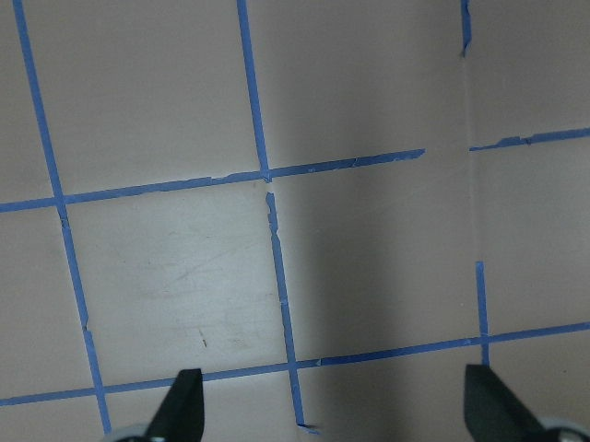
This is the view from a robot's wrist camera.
1. Distance between the point at 50,16 and the point at 240,319 please
In mm, please.
404 mm
2. what is distance of the point at 327,43 to the camera
In mm, please.
480 mm
3. distance camera the point at 268,290
In mm, please.
520 mm
4. In this picture, how far from the camera is the point at 50,16? In mm, please.
467 mm
5. Depth reading at the point at 123,215? In mm, please.
502 mm
6. Camera distance of the point at 240,319? In mm, please.
524 mm
